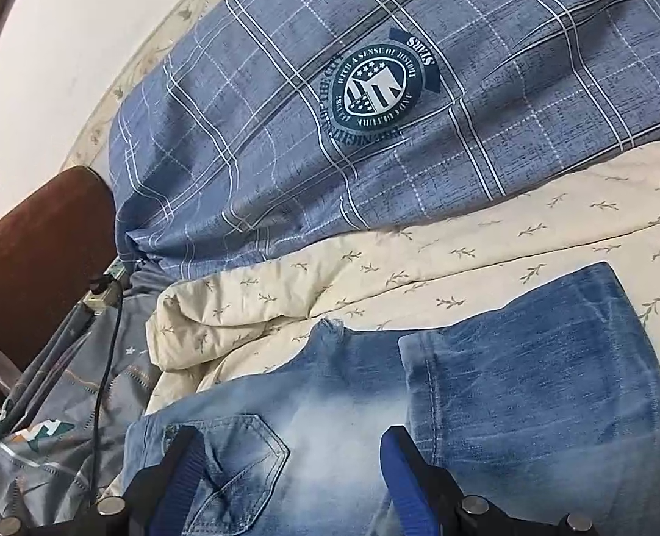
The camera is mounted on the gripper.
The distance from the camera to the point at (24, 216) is 76 centimetres.
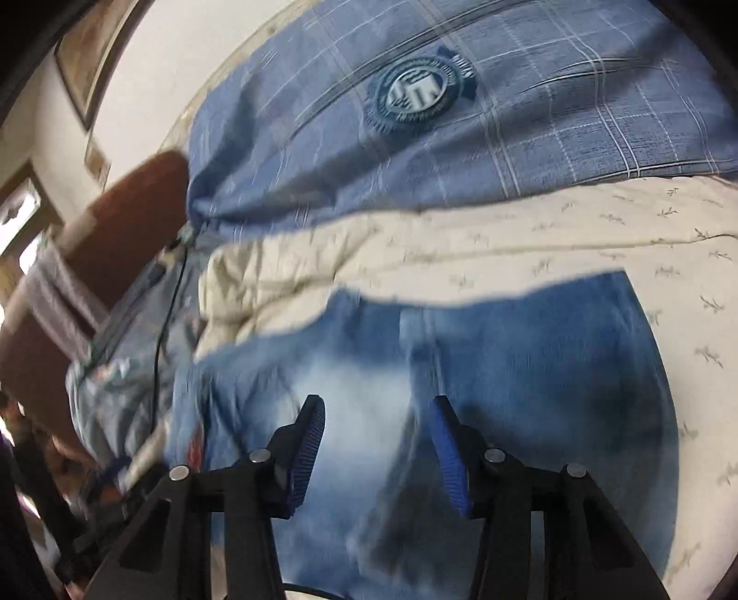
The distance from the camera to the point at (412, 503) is 13 centimetres.
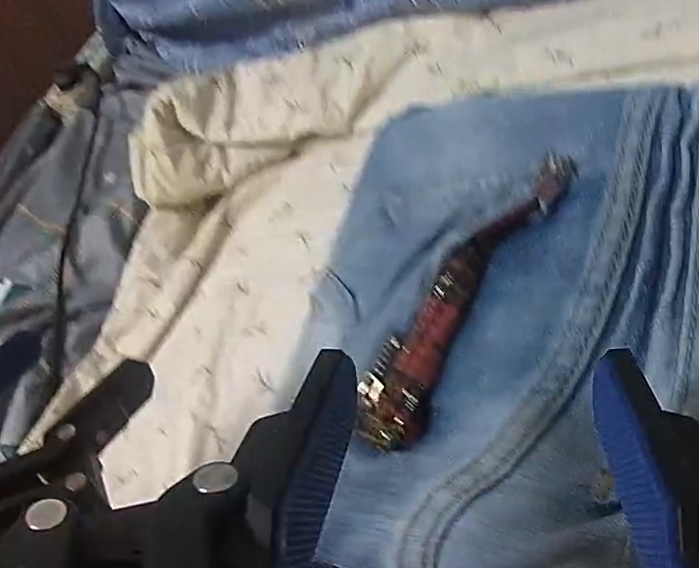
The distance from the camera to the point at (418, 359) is 20 centimetres.
